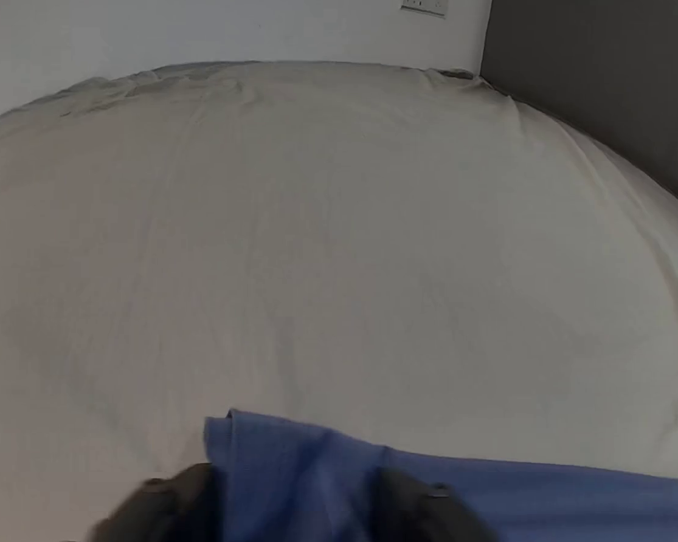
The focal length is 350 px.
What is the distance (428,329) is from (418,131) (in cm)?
33.6

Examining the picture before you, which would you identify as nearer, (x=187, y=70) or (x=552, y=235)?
(x=552, y=235)

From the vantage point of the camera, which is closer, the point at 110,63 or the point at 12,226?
the point at 12,226

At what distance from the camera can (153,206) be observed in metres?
0.229

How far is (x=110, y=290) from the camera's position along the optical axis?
161 mm

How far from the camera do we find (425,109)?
0.536 meters

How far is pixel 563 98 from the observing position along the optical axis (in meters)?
0.803

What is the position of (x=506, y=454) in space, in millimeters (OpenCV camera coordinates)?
(71, 72, 119)

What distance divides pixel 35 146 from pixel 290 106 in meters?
0.385

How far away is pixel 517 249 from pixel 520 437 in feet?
0.492

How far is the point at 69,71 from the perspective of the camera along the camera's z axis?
0.663 meters

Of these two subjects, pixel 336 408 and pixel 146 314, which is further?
pixel 146 314

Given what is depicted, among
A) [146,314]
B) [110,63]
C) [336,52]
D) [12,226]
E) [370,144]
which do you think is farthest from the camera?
[336,52]

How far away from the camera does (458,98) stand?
67.8cm

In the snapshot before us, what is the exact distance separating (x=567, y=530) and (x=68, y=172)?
0.471 metres

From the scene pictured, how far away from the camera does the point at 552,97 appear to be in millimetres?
840

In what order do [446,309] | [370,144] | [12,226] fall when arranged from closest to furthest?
[446,309]
[12,226]
[370,144]

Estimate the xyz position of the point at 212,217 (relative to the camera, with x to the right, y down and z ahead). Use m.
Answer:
(-0.084, -0.037, 0.221)

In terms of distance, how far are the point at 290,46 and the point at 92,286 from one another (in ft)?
3.229

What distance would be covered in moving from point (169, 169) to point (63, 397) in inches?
8.95

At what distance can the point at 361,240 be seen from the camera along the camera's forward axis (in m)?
0.217

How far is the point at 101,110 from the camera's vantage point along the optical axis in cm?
47.5

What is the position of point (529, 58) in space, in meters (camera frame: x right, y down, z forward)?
(0.604, -0.683, 0.867)
